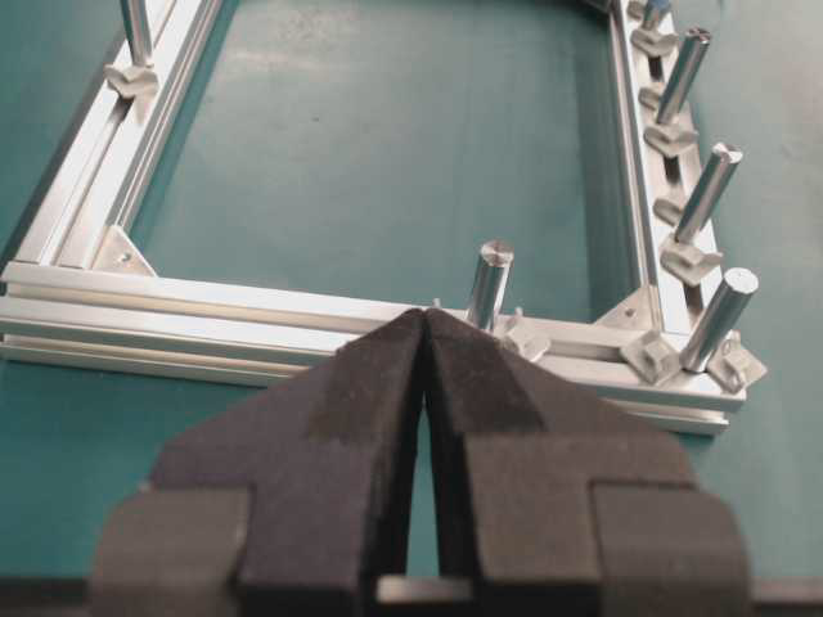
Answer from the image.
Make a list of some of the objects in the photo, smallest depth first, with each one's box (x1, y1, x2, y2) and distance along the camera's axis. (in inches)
silver metal rod: [680, 269, 759, 373]; 11.8 in
silver metal rod: [467, 240, 514, 330]; 12.6 in
aluminum profile frame: [0, 0, 746, 433]; 13.3 in
silver metal rod: [675, 143, 743, 244]; 13.5 in
silver metal rod: [656, 27, 711, 125]; 15.3 in
silver metal rod: [121, 0, 153, 67]; 16.5 in

